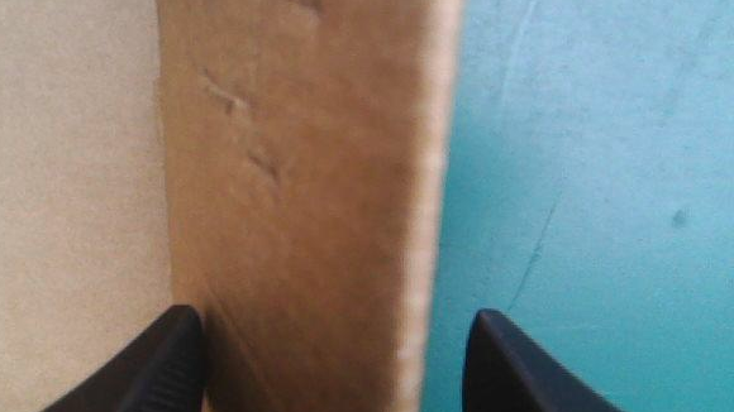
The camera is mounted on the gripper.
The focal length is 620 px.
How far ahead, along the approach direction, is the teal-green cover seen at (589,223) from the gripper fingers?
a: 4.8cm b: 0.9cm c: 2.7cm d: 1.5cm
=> a: 4.8cm
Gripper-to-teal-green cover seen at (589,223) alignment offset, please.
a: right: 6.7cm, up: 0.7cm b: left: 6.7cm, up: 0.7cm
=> a: right: 6.7cm, up: 0.7cm
